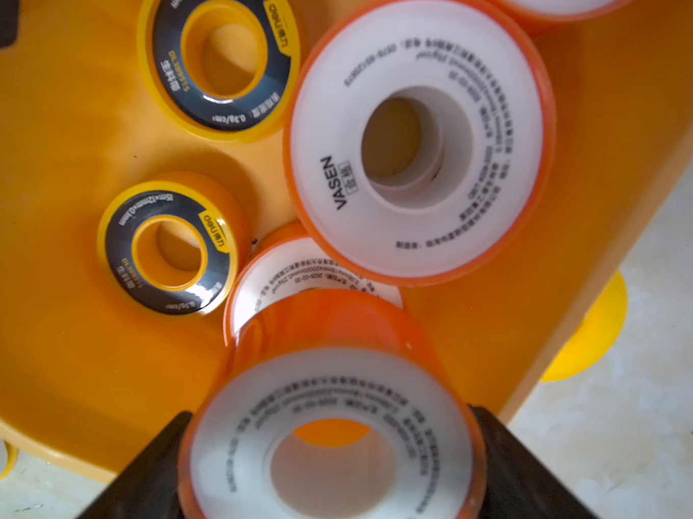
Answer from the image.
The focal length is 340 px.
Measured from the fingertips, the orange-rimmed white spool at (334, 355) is 3.0 cm away.
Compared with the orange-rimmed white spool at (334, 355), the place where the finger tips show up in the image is lower.
